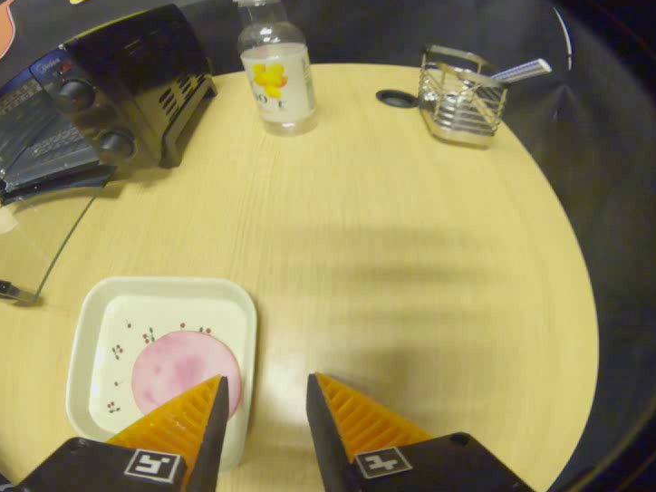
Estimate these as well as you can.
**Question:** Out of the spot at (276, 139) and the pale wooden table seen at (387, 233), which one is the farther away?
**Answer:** That's the spot at (276, 139).

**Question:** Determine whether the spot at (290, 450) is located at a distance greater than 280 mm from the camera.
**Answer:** no

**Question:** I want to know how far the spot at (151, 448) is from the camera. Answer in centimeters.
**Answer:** 6.1 cm from the camera.

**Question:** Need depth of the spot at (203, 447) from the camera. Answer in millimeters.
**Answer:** The camera is 70 mm from the spot at (203, 447).

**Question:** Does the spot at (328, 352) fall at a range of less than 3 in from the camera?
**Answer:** no

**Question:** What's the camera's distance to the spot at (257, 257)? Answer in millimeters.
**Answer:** Roughly 212 mm from the viewpoint.

